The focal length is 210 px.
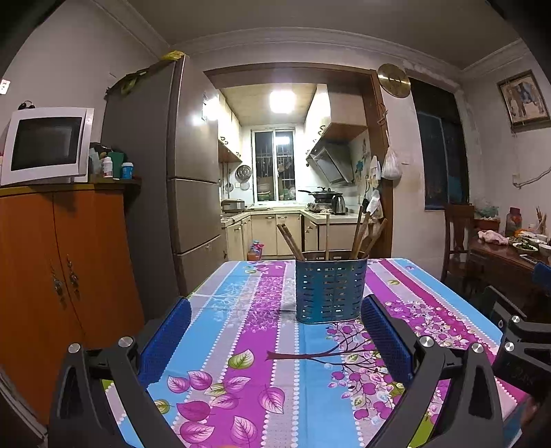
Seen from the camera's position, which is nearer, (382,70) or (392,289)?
(392,289)

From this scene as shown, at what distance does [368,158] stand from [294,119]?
193.6 cm

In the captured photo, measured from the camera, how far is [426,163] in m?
1.49

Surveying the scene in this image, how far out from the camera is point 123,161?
0.79 metres

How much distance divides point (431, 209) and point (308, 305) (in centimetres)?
176.0

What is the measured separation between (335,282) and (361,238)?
0.12m

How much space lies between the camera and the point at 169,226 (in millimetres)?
906

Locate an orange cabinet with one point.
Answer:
(59,275)

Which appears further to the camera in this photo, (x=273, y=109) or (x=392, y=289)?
(x=273, y=109)

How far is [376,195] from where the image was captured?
160.4 centimetres

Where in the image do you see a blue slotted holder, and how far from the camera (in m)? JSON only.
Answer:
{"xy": [330, 287], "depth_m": 0.407}

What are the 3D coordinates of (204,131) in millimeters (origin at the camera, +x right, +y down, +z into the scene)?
(-421, -613, 1108)

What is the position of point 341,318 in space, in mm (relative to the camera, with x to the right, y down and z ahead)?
(144, 182, 421)

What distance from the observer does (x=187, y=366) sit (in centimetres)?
29.3

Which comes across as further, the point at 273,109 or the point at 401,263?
the point at 273,109

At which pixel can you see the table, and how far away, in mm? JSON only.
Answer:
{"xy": [220, 347], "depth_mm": 351}

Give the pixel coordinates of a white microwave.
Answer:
(44,144)

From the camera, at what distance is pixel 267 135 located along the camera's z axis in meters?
3.59

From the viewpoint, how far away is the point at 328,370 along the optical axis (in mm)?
283

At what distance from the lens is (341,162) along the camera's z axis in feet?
7.73

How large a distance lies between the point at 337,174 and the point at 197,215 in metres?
2.00

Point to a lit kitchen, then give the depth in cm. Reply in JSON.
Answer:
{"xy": [278, 193], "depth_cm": 376.4}
